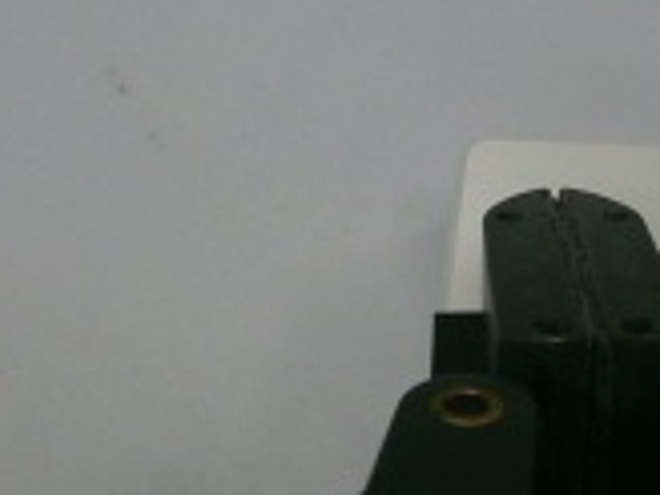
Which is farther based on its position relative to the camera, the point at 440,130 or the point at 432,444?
the point at 440,130

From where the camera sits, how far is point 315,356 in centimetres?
14.5

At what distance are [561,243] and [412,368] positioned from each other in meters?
0.055

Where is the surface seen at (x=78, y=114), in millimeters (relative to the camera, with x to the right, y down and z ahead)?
(-48, -26, 181)

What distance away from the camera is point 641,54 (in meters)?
0.162

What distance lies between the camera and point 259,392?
0.144m

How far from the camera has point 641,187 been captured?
12.1 centimetres

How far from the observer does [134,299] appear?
0.157 metres

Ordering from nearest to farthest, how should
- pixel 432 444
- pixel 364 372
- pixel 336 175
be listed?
1. pixel 432 444
2. pixel 364 372
3. pixel 336 175

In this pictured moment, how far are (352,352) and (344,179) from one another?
1.34 inches

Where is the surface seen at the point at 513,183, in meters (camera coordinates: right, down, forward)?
(0.026, -0.009, 0.121)

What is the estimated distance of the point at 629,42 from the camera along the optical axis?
0.164m

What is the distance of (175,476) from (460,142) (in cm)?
7.4

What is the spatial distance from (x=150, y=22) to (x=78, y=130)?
0.096 ft

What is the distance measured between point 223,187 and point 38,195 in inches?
1.38

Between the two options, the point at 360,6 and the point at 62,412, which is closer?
the point at 62,412

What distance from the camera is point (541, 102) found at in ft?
0.527

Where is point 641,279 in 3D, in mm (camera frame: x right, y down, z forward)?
(30, 3, 82)

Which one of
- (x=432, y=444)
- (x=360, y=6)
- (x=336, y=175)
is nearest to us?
(x=432, y=444)

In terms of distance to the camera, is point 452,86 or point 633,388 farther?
point 452,86

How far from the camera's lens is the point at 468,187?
115 millimetres

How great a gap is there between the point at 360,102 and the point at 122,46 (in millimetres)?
54

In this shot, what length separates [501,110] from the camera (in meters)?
0.161
